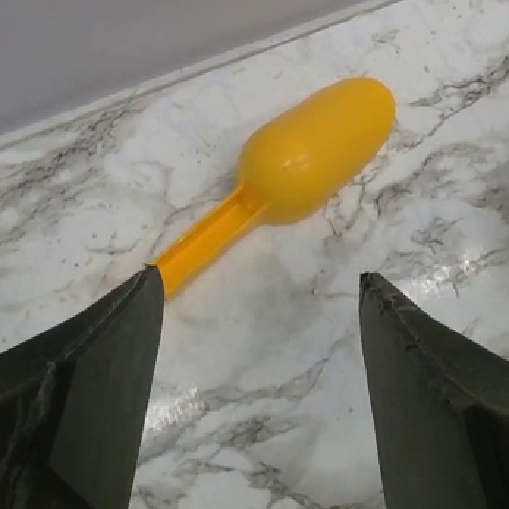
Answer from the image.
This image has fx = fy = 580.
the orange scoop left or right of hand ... right
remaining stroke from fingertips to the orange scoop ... 0.154 meters
